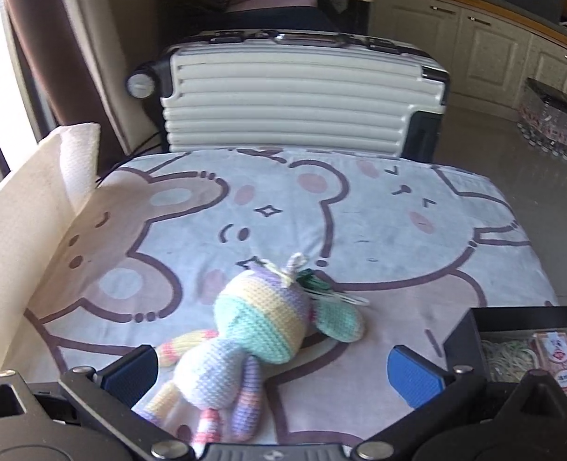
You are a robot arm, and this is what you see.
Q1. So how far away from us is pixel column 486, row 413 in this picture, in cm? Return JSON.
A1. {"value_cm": 7.9}

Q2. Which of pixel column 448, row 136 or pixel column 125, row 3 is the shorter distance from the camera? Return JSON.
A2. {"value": "pixel column 125, row 3"}

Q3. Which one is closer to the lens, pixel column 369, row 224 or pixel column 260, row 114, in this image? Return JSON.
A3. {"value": "pixel column 369, row 224"}

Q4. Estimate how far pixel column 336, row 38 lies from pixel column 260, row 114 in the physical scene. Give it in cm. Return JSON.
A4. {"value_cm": 18.5}

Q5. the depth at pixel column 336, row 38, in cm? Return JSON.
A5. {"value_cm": 51.7}

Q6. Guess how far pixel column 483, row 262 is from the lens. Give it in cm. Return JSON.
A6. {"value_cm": 41.7}

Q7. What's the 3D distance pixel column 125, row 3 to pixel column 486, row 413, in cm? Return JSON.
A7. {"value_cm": 68.8}

